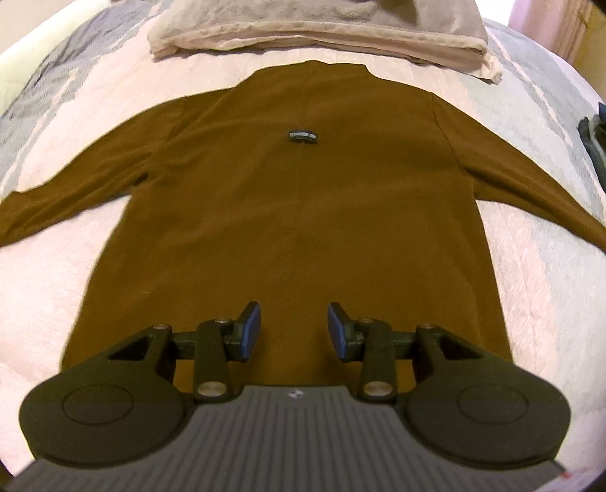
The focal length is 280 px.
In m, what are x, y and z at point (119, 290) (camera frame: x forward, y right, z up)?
(0.233, -0.176, -0.038)

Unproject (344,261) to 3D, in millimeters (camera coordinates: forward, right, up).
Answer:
(238, 37, -8)

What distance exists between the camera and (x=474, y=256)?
0.770 ft

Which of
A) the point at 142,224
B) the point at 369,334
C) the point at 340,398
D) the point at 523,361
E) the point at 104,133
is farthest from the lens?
the point at 104,133

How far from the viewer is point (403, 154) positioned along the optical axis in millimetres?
288

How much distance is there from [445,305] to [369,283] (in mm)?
70

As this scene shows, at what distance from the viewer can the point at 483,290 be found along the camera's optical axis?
0.219m

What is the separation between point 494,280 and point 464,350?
0.634ft

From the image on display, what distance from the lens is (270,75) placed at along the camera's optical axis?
371 mm

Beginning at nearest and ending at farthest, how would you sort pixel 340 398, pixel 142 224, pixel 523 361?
pixel 340 398, pixel 523 361, pixel 142 224

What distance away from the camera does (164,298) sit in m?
0.228

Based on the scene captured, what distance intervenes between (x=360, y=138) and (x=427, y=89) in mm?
188

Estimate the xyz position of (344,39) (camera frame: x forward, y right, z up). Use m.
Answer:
(0.405, 0.080, 0.384)

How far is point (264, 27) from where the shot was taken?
1.323 ft

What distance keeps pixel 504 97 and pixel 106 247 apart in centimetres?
65.3

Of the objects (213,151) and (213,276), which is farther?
(213,151)

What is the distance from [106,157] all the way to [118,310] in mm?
240

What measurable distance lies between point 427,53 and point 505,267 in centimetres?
40.8

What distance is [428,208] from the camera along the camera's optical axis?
259 mm

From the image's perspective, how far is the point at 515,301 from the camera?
0.214 m

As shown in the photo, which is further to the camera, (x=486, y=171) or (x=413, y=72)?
(x=413, y=72)

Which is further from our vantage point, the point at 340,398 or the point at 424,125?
the point at 424,125

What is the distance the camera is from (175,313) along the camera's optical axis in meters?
0.222
